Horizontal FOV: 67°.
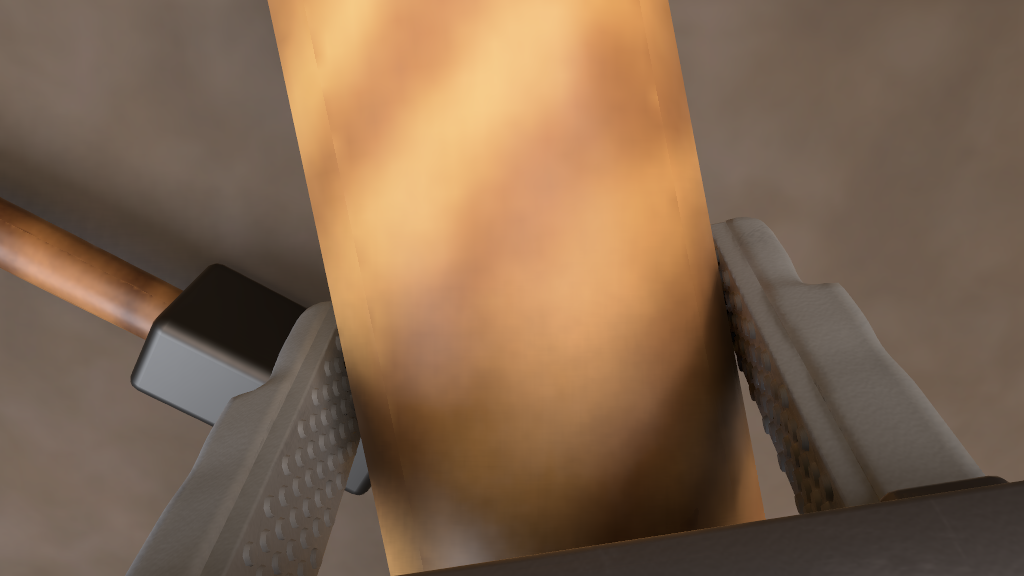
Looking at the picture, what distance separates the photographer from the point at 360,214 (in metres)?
0.116

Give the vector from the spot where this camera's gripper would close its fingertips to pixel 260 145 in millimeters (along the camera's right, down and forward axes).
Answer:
(-111, -64, 175)

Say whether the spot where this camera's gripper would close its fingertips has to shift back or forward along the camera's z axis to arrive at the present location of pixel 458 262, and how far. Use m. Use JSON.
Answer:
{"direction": "back", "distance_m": 0.043}

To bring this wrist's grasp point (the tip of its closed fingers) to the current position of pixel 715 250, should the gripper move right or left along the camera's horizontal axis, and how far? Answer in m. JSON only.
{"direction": "right", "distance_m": 0.032}

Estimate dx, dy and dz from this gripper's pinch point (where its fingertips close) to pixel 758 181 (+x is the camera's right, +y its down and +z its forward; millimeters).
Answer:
(101, -49, 176)

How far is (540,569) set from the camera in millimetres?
64

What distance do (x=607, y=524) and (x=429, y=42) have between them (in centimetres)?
7.3

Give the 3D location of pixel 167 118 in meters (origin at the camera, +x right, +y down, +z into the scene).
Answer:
(-0.144, -0.071, 0.323)

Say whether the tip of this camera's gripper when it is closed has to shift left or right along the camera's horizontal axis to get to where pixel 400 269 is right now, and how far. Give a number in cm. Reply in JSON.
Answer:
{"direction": "left", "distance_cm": 2.1}

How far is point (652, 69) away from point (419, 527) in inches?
3.09

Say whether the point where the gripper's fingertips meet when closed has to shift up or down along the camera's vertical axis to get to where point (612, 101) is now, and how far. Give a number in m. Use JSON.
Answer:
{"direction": "up", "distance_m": 0.030}

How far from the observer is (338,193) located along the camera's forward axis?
0.118 metres

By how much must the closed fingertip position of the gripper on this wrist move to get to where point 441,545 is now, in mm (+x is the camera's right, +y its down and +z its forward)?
(-15, 36, -36)

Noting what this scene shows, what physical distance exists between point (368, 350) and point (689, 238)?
5.3 centimetres

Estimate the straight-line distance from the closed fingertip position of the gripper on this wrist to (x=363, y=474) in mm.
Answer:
201

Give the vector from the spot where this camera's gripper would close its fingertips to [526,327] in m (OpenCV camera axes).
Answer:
(-0.002, 0.002, -0.044)

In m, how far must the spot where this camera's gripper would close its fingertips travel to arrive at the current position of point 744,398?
0.259

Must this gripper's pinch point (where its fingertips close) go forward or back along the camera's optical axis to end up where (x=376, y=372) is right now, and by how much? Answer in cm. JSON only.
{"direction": "back", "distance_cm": 3.3}

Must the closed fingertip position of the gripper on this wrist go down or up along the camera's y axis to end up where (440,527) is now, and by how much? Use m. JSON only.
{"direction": "down", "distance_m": 0.033}

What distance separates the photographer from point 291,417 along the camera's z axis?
0.389 ft
